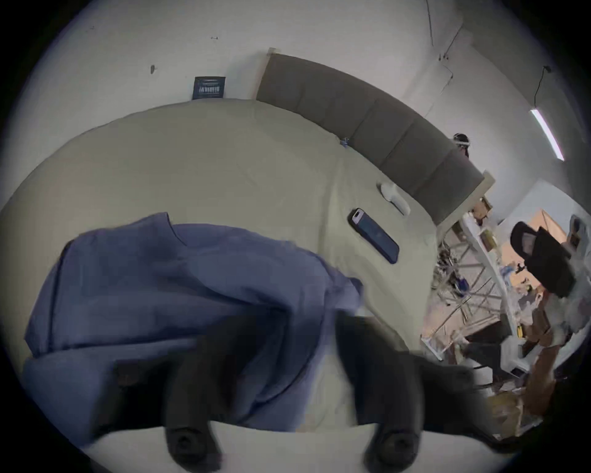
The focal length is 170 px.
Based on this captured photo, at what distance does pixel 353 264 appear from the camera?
286 mm

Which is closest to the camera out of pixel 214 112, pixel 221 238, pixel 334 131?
pixel 221 238

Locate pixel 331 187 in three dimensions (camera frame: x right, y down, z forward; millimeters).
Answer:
(86, -120, 402)

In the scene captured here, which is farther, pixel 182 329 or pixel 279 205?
pixel 279 205

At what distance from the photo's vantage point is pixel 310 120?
2.187ft

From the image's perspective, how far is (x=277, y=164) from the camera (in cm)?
37.8

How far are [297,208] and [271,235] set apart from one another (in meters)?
0.085

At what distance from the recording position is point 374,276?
0.288 m

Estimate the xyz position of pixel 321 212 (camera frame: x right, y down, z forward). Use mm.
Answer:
(49, -49, 334)

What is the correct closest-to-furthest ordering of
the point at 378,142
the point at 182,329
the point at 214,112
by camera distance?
the point at 182,329 → the point at 214,112 → the point at 378,142

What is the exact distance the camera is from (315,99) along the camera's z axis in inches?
23.85

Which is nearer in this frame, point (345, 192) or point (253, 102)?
point (345, 192)

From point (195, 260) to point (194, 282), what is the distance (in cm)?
2.1

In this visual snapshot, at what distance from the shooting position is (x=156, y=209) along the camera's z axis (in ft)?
0.673

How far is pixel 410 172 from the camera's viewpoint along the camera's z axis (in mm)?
536

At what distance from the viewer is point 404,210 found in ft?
1.639

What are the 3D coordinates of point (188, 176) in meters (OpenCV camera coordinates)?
(-0.195, -0.110, 0.266)

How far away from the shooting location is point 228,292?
0.470ft

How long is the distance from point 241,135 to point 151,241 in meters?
0.393

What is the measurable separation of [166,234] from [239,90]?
1.043m

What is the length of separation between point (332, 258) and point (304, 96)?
0.756 metres

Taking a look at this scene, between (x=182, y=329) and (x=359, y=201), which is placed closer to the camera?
(x=182, y=329)

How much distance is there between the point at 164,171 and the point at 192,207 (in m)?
0.121
